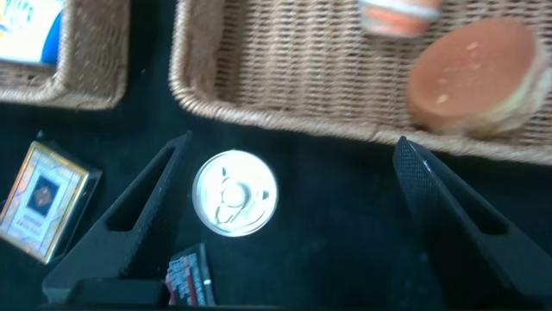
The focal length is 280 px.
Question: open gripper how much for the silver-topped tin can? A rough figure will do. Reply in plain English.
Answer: Approximately 68 millimeters.

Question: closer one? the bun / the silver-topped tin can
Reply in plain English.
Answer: The closer one is the bun.

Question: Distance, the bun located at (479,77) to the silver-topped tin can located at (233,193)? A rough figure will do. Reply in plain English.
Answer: Looks like 180 millimeters.

